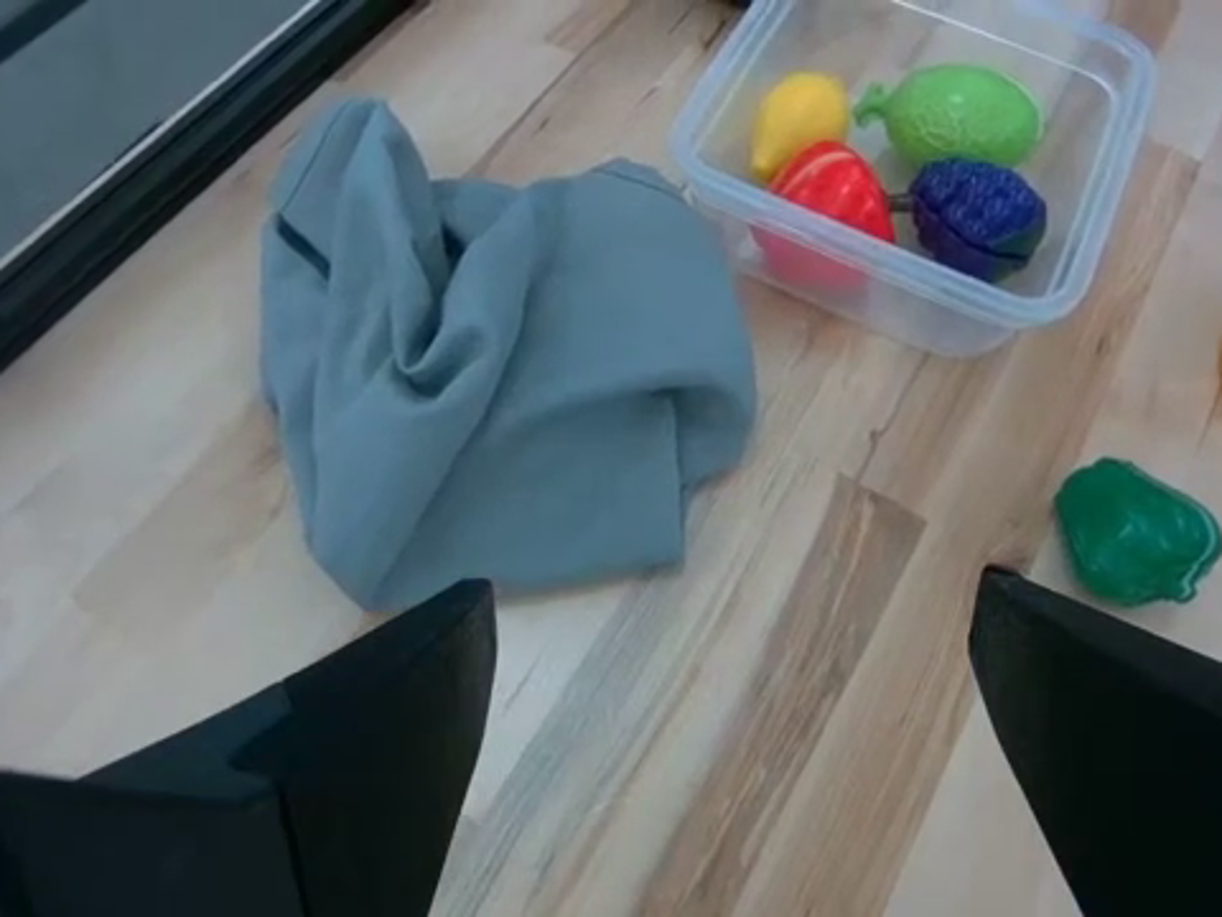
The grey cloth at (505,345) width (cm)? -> 18.5
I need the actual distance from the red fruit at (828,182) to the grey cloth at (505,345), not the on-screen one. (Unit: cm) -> 15.3
